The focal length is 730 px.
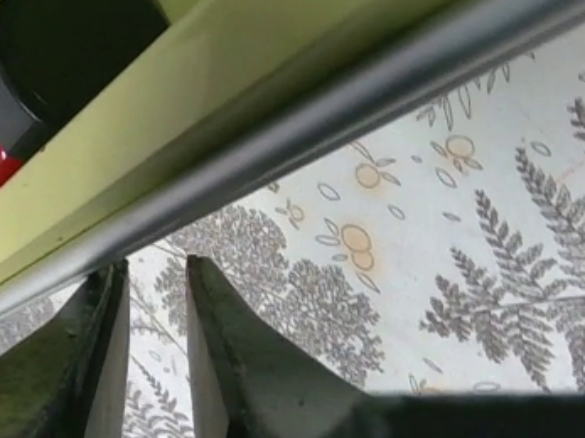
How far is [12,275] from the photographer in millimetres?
133

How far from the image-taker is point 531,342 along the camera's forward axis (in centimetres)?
22.6

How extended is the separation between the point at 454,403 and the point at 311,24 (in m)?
0.048

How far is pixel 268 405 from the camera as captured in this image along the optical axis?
0.248 ft

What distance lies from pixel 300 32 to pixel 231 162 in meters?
0.021

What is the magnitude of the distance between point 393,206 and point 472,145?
0.035 metres

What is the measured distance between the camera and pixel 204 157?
0.305 ft

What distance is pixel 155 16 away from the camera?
0.510 feet

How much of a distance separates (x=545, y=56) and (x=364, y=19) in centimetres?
13.5

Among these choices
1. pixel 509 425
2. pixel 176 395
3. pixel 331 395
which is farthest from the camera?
pixel 176 395

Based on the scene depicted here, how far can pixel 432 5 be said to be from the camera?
0.072 meters

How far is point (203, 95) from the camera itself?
8.5cm

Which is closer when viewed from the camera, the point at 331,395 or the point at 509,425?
the point at 509,425

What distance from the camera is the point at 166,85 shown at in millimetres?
87

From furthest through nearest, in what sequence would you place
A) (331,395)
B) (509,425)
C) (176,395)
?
(176,395) > (331,395) > (509,425)

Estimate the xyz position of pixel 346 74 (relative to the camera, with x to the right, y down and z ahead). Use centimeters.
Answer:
(0.5, -1.5, 7.9)

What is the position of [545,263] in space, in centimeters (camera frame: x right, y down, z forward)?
(6.7, 1.2, 21.4)

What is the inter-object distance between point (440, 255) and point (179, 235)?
0.123 metres

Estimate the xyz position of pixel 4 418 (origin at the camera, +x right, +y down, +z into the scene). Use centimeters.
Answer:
(-2.7, 1.9, 6.5)

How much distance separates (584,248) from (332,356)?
106mm

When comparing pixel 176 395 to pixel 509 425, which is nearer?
pixel 509 425

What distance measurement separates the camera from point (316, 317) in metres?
0.279
